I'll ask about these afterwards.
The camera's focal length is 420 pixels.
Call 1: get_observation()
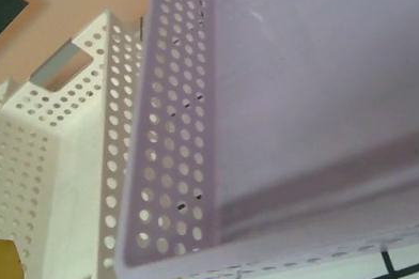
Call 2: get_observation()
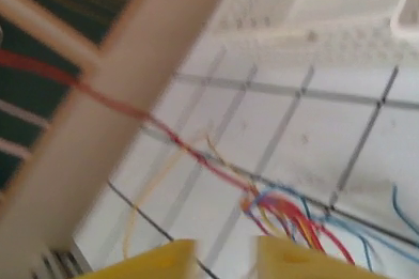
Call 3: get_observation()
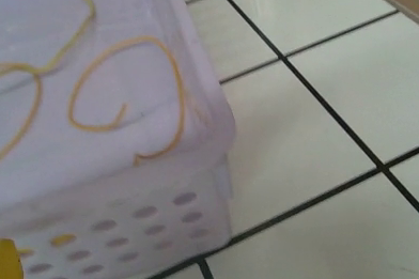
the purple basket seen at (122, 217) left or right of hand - Left
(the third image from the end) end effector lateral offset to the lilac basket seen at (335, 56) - Right 8 cm
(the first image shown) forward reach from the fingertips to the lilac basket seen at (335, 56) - 22 cm
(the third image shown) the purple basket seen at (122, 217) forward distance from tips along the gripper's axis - 5 cm
